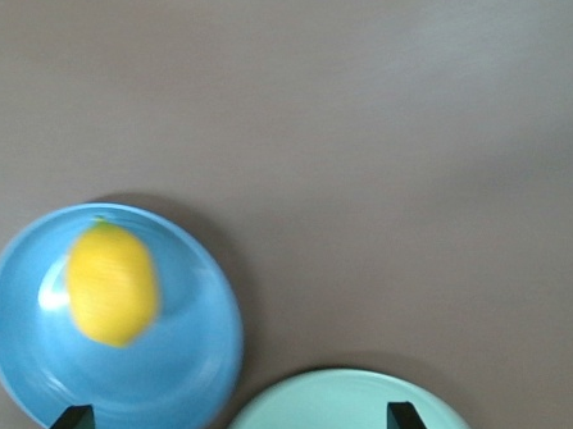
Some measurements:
Operator: Find the distance between point (x=336, y=273) and the camera.
Robot: about 36.7 centimeters
Operator: How far away does the lemon near (x=112, y=283) sit from the point where this was shot?
Robot: about 31.6 centimeters
Operator: Range to the blue plate near (x=183, y=396)?
Robot: about 37.6 centimeters
Operator: How far away from the viewer does point (x=400, y=92) sit?
Robot: about 34.6 centimeters
Operator: Camera distance of point (x=499, y=347)?
Robot: about 36.6 centimeters
Operator: Find the distance between point (x=278, y=172) and the camera.
Robot: about 36.0 centimeters
